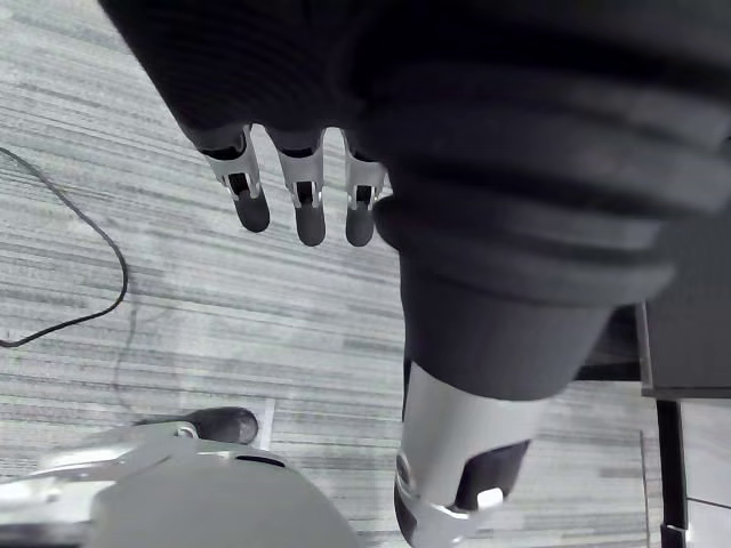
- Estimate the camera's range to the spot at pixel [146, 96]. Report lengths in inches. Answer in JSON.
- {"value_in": 24}
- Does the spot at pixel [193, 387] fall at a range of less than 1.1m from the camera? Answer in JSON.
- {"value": true}
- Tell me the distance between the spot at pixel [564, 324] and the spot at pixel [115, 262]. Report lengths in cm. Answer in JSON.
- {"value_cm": 68}
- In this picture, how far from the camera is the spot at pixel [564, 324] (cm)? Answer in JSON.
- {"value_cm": 6}
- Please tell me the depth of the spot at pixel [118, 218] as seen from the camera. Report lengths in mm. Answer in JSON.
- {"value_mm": 569}
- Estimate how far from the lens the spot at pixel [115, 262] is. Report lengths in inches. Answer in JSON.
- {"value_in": 22}
